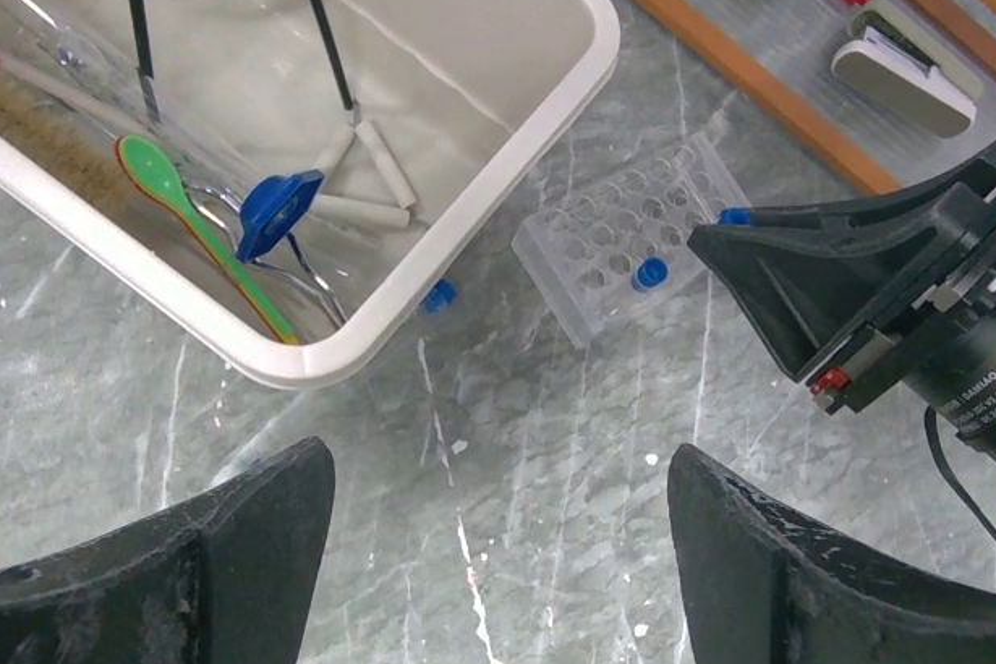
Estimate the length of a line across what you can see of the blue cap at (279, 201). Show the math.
True span: about 4.7 cm
Endpoints: (238, 247), (305, 172)
Span in the image = sqrt((305 - 238)^2 + (247 - 172)^2) = 101 px
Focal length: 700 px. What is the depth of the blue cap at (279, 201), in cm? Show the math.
Distance from the camera = focal length * true span / span in the image = 700 * 4.7 / 101 = 32.6 cm
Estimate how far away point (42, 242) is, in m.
0.354
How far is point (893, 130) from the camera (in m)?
0.499
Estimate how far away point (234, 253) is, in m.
0.346
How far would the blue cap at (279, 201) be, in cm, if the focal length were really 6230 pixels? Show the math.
Distance from the camera = focal length * true span / span in the image = 6230 * 4.7 / 101 = 289.9 cm
